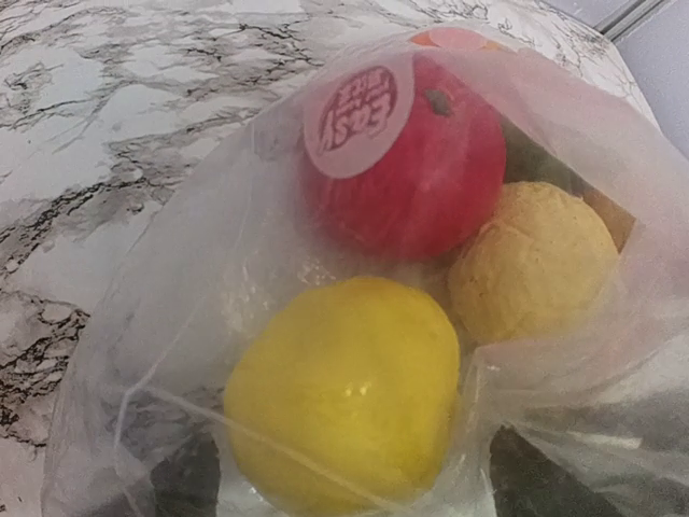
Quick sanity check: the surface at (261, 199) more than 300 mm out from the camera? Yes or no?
no
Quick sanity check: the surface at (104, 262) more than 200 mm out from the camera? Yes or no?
no
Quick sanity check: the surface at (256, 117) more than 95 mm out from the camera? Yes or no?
yes
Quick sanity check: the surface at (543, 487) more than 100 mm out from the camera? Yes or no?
no
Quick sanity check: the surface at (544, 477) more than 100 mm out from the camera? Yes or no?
no
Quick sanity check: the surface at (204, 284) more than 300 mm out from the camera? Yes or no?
no
